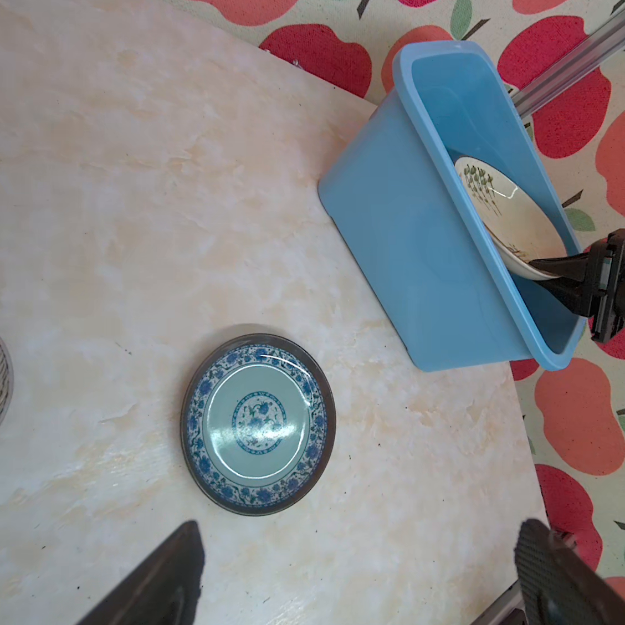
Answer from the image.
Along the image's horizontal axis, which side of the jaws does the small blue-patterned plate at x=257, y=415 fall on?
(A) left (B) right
A
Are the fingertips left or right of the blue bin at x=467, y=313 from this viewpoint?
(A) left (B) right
A
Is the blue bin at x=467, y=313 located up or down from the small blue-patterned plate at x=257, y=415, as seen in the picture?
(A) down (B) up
B
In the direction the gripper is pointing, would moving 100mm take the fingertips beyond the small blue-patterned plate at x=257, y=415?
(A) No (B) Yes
A
